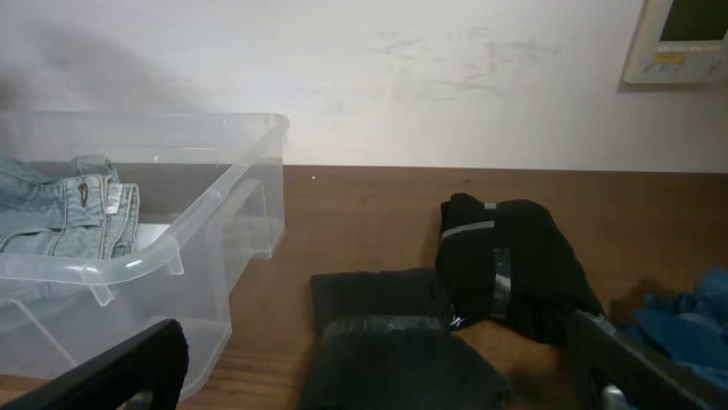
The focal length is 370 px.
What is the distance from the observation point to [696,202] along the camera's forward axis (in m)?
0.514

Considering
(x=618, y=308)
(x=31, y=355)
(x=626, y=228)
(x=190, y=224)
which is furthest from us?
(x=626, y=228)

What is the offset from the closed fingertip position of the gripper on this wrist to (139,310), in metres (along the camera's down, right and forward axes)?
(0.031, -0.136, 0.131)

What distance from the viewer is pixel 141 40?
1.830 ft

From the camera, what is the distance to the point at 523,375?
0.914ft

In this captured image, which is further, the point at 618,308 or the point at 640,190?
the point at 640,190

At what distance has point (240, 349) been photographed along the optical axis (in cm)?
30.3

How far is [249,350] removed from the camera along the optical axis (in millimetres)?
302

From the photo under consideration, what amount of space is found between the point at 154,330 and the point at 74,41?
68.6cm

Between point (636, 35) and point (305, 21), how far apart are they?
455mm

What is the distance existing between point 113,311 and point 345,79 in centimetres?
44.2

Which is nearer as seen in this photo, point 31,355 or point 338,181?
point 31,355

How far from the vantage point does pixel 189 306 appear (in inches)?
9.83

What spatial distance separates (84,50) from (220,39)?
0.737 feet

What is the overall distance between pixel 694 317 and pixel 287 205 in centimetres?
42.9

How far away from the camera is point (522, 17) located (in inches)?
19.69

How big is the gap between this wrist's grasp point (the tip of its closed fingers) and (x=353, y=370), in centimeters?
16.4

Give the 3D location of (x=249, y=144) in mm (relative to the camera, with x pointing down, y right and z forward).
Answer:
(-68, -126, 419)

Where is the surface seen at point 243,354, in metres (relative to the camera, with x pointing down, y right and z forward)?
(0.123, -0.095, 0.299)

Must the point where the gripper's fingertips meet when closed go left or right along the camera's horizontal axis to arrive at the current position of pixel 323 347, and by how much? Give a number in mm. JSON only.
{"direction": "left", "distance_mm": 27}

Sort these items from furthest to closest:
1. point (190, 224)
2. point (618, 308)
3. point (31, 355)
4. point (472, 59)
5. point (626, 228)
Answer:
point (472, 59)
point (626, 228)
point (618, 308)
point (31, 355)
point (190, 224)

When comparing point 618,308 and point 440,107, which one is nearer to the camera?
point 618,308

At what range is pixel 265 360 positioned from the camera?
0.293m

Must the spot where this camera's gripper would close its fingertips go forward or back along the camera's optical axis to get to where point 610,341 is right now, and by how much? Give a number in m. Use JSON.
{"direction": "back", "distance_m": 0.021}

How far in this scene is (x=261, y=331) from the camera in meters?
0.319

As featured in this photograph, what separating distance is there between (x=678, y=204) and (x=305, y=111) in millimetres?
558

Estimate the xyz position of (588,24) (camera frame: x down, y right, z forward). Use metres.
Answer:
(-0.243, 0.310, 0.497)
